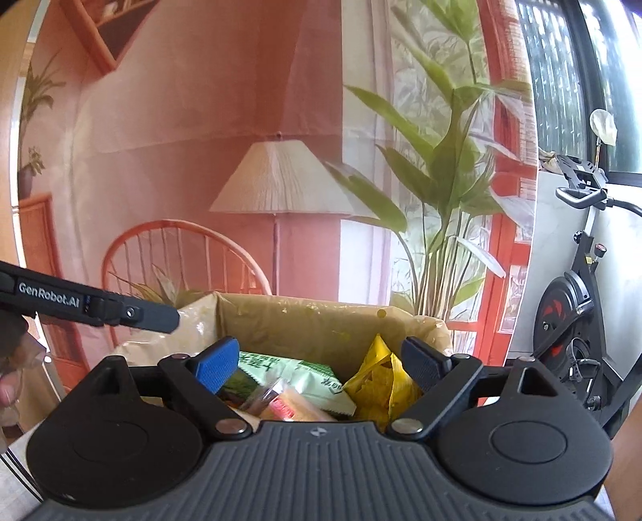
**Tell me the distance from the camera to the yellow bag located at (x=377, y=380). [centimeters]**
about 24.1 cm

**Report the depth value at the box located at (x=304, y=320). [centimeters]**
about 35.8 cm

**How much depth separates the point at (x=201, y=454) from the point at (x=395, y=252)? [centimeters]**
about 45.1 cm

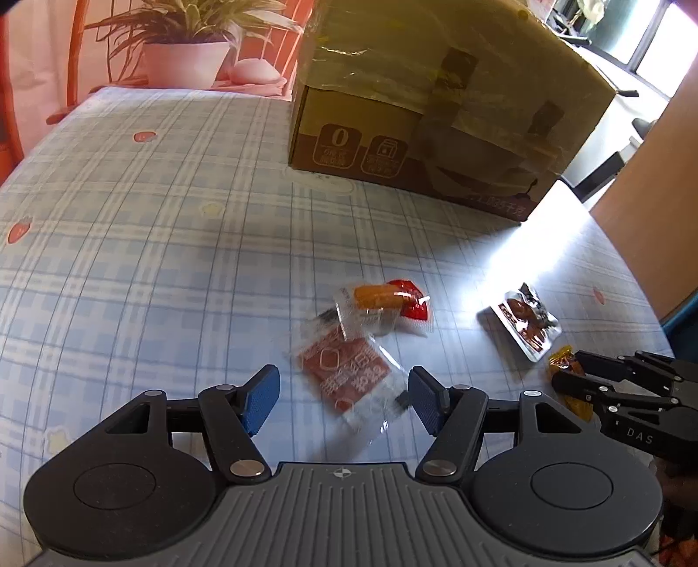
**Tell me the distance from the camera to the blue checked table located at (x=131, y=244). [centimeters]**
about 18.5 cm

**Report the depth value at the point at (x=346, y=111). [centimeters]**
about 23.3 cm

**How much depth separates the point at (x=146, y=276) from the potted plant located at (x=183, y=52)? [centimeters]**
about 17.3 cm

